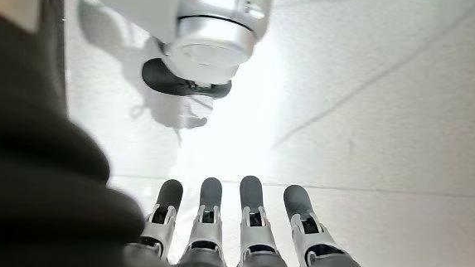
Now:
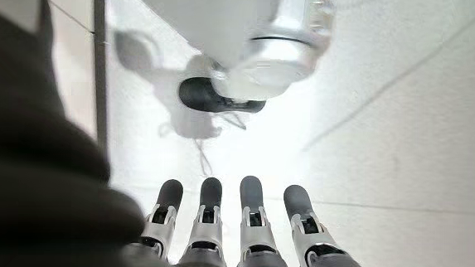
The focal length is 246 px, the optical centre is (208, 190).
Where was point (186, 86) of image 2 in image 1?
[149, 67]
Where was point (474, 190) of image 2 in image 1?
[422, 172]
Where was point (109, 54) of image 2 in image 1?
[69, 31]
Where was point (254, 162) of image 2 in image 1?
[220, 145]
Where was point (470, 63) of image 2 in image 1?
[424, 51]
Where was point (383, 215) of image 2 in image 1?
[339, 195]
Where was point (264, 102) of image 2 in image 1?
[228, 86]
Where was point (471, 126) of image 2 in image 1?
[421, 112]
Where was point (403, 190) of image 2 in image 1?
[357, 172]
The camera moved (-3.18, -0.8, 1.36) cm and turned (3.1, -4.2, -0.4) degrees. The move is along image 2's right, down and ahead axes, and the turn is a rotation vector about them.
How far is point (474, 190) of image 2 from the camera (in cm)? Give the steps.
In image 1: (422, 172)
Lens distortion: too large to triangulate
Depth by eye ~ 48.1 cm
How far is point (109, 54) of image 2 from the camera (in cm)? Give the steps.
In image 1: (69, 31)
Lens distortion: small
Without the rotation = (69, 31) rotated by (-3.1, 4.2, 0.4) degrees = (97, 54)
Parallax in x = 97 - 109 = -12 px
Pixels from centre = 97 - 208 = -111 px
Depth = (focal length * move right - pixels from centre * move ahead) / parallax = (246 * (-3.18) - (-111) * 1.36) / (-12) = (-782.28 - (-150.96)) / (-12) = -631.32 / (-12) = 52.6 cm
